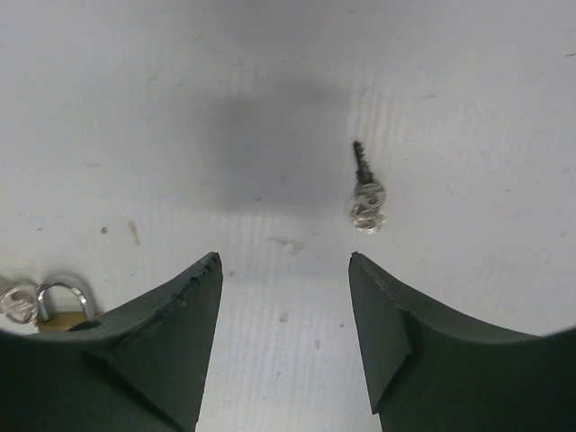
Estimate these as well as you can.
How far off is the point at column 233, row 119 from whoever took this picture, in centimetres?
16.6
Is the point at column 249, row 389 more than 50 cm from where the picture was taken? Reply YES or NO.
NO
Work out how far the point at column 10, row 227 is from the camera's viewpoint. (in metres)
0.188
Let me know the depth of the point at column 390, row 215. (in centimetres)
18.5
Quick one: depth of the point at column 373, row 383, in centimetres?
10.8
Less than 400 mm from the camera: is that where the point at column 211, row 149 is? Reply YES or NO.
YES
